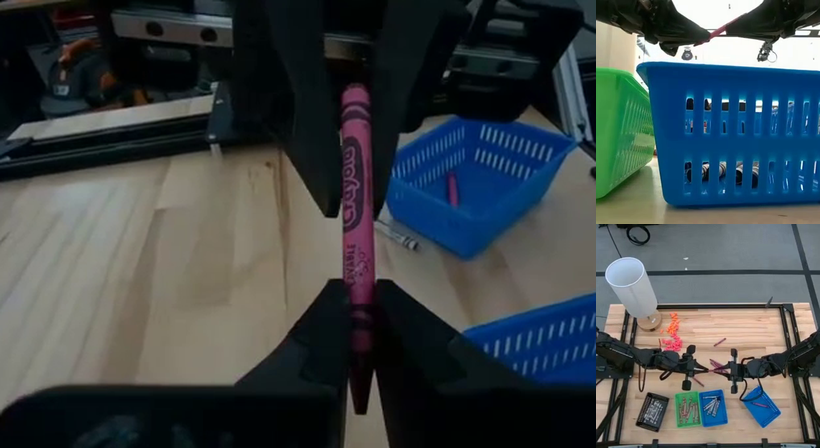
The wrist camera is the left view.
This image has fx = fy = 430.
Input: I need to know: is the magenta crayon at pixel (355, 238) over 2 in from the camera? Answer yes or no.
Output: yes
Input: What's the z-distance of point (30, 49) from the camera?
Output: around 2768 mm
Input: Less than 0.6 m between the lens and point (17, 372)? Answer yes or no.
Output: yes
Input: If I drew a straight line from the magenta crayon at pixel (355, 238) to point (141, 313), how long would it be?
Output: around 297 mm
